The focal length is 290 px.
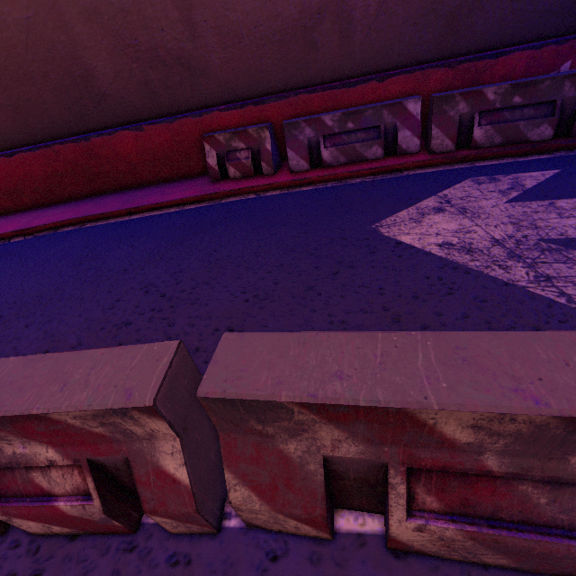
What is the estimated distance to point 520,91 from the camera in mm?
4539

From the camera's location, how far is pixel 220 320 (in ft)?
8.80

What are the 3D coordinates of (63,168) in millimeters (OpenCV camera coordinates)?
(-5299, -2814, 6797)

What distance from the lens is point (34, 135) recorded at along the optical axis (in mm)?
6836

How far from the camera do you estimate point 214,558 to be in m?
1.33

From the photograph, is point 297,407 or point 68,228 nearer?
point 297,407

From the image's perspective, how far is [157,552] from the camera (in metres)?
1.38

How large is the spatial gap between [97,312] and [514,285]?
4.05m

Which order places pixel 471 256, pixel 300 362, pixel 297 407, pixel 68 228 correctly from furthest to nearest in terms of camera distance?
pixel 68 228
pixel 471 256
pixel 300 362
pixel 297 407

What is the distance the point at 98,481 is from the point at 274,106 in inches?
267

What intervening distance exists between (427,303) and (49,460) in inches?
100

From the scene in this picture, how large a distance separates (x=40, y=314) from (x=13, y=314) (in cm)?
43

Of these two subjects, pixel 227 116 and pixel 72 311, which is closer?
pixel 72 311

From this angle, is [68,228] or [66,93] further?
[66,93]

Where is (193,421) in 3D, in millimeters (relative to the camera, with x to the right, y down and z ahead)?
(-416, 591, 1273)

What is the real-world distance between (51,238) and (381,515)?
6742 mm

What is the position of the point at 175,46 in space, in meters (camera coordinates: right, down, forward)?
(-2.36, -5.05, 6.02)

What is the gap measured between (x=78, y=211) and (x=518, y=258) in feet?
25.3

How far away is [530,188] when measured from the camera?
12.3 feet

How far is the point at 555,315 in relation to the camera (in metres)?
2.09

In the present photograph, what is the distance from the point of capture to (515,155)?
188 inches

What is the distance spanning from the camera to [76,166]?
6797 millimetres

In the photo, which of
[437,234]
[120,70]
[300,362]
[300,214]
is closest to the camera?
[300,362]
